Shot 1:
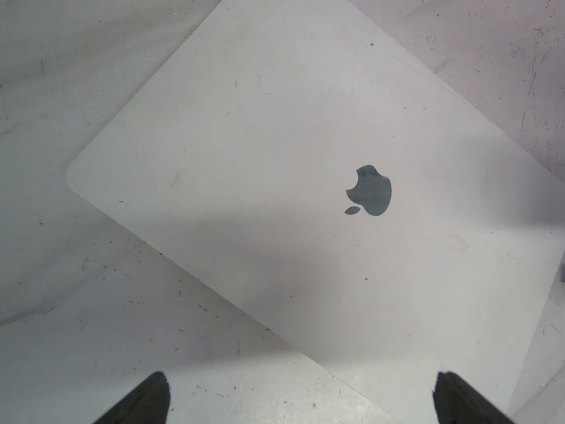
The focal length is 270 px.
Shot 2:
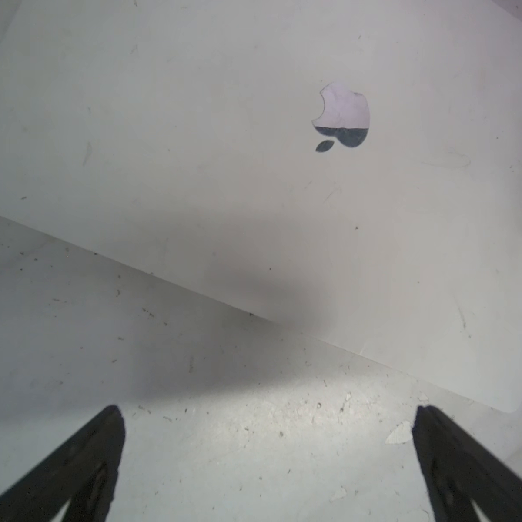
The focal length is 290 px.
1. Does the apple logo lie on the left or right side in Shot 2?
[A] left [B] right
[B]
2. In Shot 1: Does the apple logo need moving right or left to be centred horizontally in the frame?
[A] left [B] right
[A]
